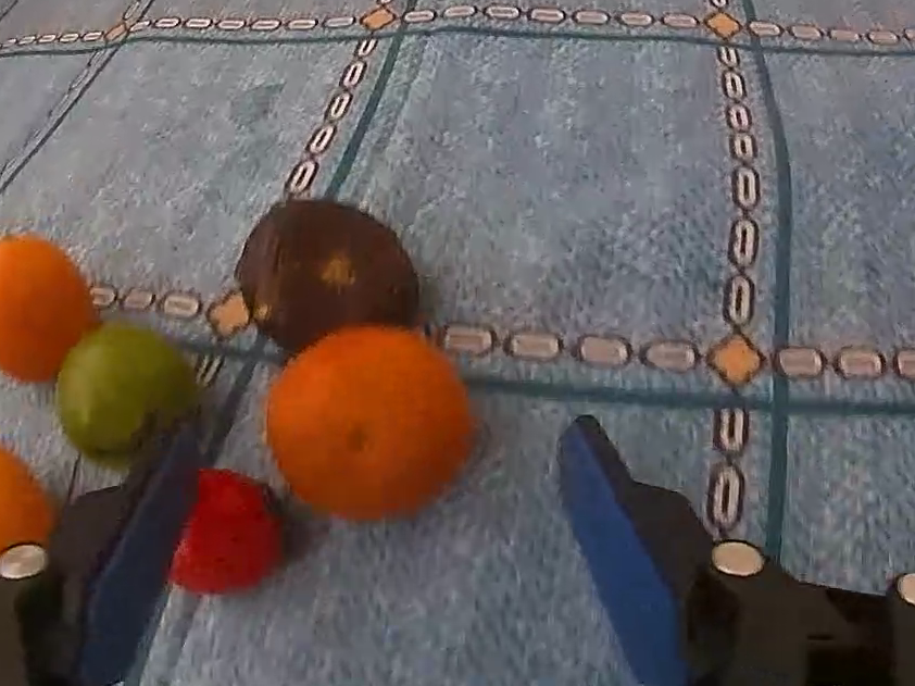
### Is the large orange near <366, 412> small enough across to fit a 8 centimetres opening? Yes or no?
yes

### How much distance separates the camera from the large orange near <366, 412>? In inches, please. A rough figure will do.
5

